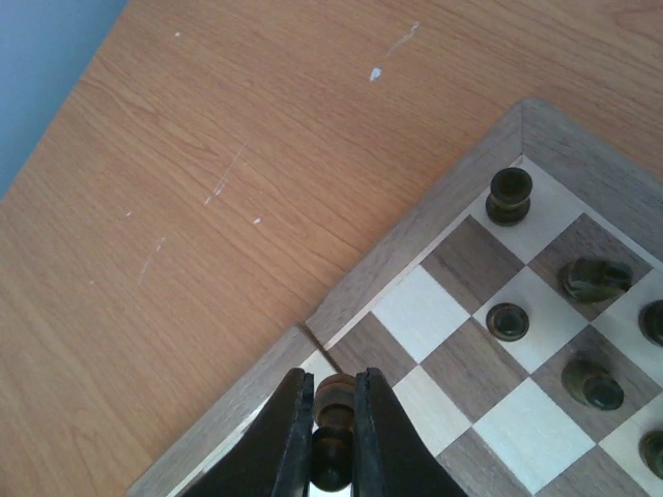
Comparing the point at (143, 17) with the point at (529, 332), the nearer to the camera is the point at (529, 332).
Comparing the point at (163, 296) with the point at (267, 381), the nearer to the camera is the point at (267, 381).
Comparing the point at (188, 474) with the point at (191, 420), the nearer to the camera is the point at (188, 474).
